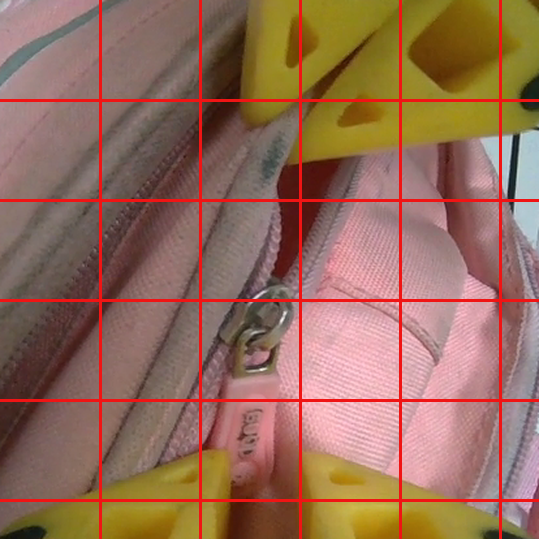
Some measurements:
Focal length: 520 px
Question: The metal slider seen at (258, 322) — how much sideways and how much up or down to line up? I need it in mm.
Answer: Left 1 millimetre, up 30 millimetres

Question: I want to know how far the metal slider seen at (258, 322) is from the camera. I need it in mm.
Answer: ~84 millimetres

